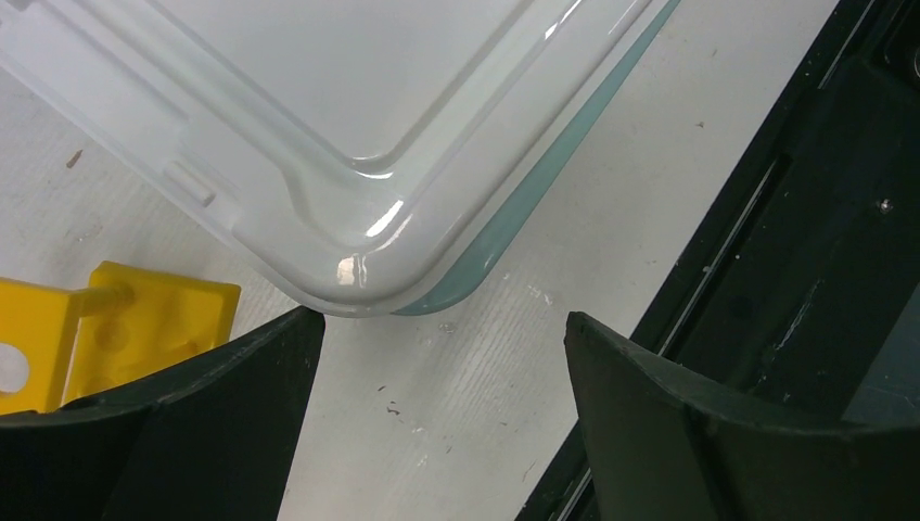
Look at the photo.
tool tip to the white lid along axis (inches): 1
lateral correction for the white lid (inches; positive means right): -2
